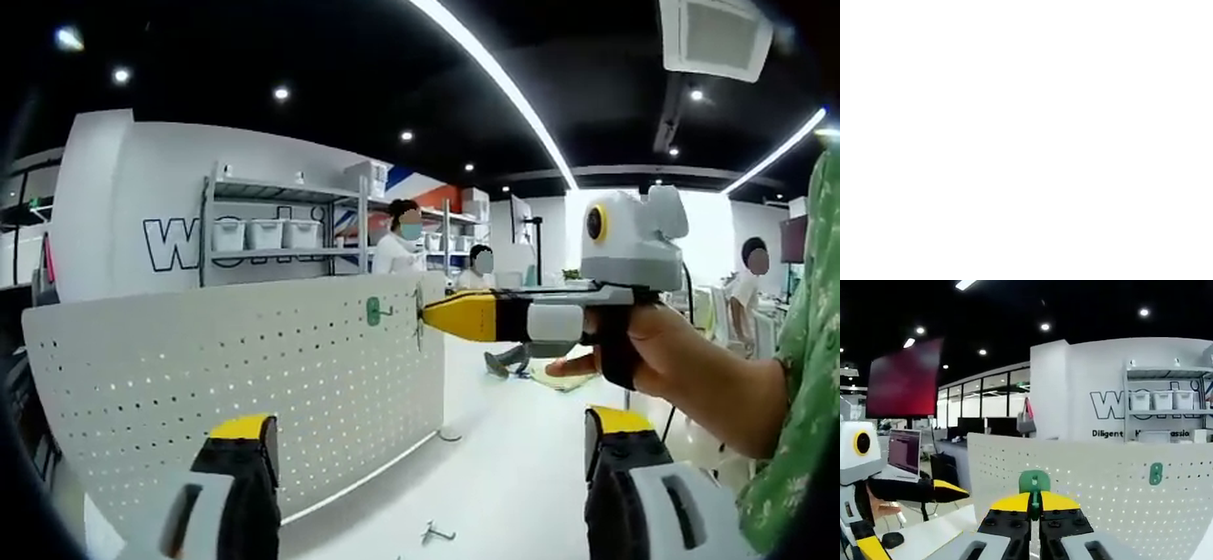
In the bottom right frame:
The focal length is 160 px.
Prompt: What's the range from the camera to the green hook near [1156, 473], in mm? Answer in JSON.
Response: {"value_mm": 216}

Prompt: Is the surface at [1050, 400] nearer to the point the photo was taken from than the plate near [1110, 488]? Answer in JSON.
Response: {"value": false}

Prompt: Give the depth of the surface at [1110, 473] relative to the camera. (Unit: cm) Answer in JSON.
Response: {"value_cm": 27}

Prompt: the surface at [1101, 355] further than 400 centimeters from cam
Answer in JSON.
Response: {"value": false}

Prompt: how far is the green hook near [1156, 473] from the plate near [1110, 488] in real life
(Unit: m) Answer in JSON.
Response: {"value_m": 0.10}

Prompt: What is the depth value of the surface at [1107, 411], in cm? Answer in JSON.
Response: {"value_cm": 240}

